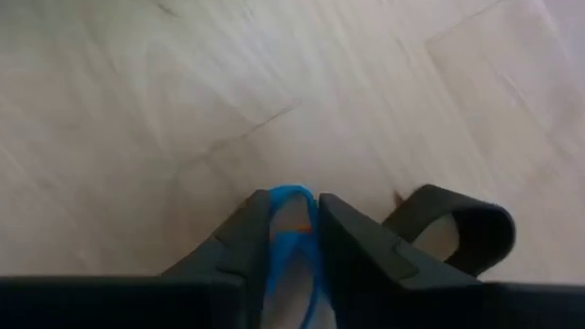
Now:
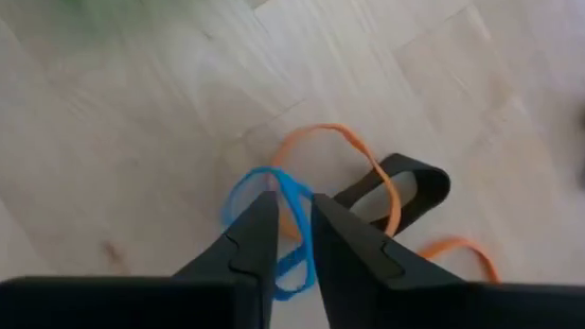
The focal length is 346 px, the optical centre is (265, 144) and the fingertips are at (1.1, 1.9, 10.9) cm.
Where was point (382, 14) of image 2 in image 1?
out of view
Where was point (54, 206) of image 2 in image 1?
out of view
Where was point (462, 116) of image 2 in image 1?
[520, 135]
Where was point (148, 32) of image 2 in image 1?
out of view
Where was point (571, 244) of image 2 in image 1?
out of view
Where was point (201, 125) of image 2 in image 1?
[149, 134]
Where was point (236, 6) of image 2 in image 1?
out of view
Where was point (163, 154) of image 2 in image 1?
[89, 174]
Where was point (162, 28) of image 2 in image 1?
out of view
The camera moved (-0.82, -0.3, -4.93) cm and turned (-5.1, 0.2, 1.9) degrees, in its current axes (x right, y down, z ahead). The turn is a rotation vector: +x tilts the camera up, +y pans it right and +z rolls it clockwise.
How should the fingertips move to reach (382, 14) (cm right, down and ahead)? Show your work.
Match in image 1: out of view, so can't triangulate
Estimated depth ≈ 16.0 cm
Right of the camera = (x − centre x) × depth ÷ focal length = (382 − 265) × 16.0 ÷ 346 = 5.4 cm
Down from the camera = (y − centre y) × depth ÷ focal length = (14 − 144) × 16.0 ÷ 346 = -6.0 cm
Offset = (right, down, depth) − fingertips = (5.4, -6.0, 16.0) − (1.1, 1.9, 10.9) = (4.3, -7.9, 5.1) cm
Would the fingertips close on that exact spot? no
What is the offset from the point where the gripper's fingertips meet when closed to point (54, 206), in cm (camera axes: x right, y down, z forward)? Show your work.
Match in image 1: out of view, so can't triangulate
Estimated depth ≈ 15.4 cm
Right of the camera = (x − centre x) × depth ÷ focal length = (54 − 265) × 15.4 ÷ 346 = -9.4 cm
Down from the camera = (y − centre y) × depth ÷ focal length = (206 − 144) × 15.4 ÷ 346 = 2.8 cm
Offset = (right, down, depth) − fingertips = (-9.4, 2.8, 15.4) − (1.1, 1.9, 10.9) = (-10.5, 0.9, 4.5) cm
Would the fingertips close on that exact spot? no
